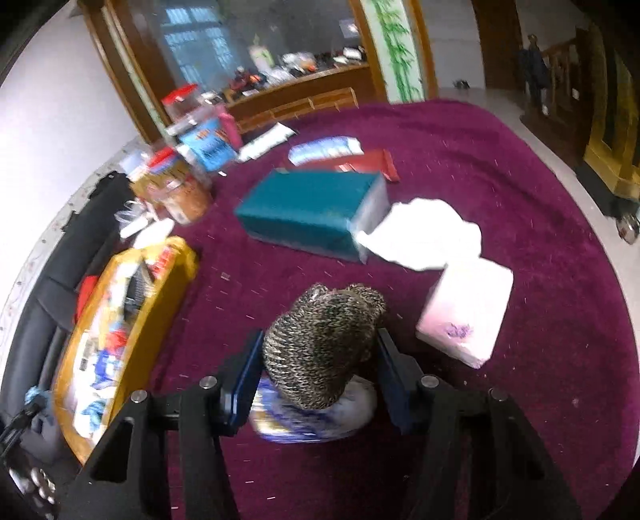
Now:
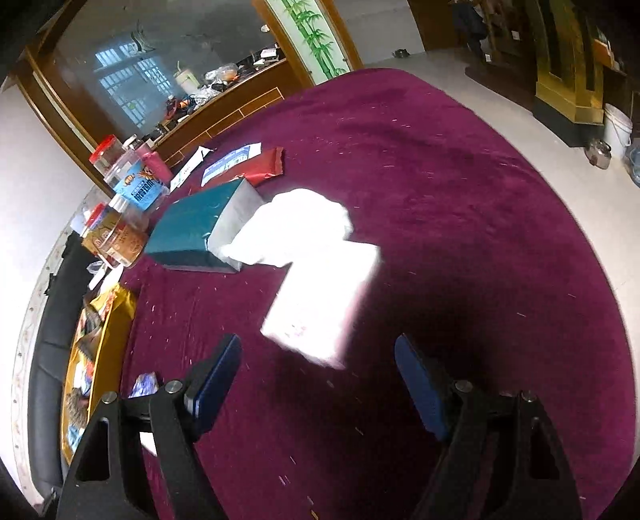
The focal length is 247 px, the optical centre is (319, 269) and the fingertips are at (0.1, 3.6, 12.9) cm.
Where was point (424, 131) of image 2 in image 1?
[523, 181]
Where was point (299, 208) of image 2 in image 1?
[438, 218]
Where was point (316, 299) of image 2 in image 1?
[473, 306]
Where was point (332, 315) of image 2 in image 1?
[492, 322]
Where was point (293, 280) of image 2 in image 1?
[450, 285]
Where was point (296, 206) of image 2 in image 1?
[436, 215]
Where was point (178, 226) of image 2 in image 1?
[296, 197]
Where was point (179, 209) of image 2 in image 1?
[292, 181]
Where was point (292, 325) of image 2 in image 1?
[452, 325]
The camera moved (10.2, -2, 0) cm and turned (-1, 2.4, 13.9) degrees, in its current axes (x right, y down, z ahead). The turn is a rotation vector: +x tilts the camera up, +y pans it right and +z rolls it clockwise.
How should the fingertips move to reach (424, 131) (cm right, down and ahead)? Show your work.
Match in image 1: (523, 181)
Lens distortion: too large to triangulate
Estimated depth ≈ 23.3 cm
Right of the camera ≈ 12.1 cm
Down from the camera ≈ -15.9 cm
Offset = (right, down, depth) - fingertips = (12.1, -15.9, 23.3) - (0.1, 3.6, 12.9) = (12.0, -19.5, 10.4) cm
Between the fingers? no
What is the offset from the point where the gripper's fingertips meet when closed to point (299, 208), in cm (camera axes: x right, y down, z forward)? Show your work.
Match in image 1: (438, 218)
Lens distortion: too large to triangulate
Estimated depth ≈ 19.2 cm
Right of the camera ≈ -1.6 cm
Down from the camera ≈ -4.9 cm
Offset = (right, down, depth) - fingertips = (-1.6, -4.9, 19.2) - (0.1, 3.6, 12.9) = (-1.7, -8.5, 6.3) cm
Between the fingers? no
